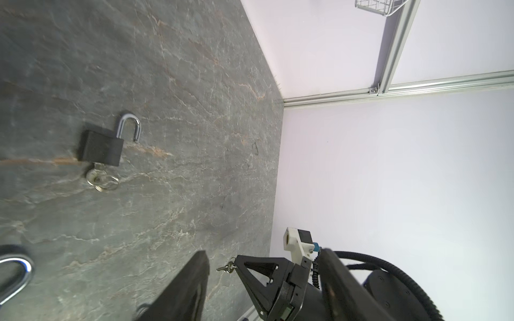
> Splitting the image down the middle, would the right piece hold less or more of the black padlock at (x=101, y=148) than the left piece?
less
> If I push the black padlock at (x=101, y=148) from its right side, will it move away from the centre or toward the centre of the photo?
away from the centre
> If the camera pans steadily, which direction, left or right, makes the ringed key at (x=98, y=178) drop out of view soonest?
right
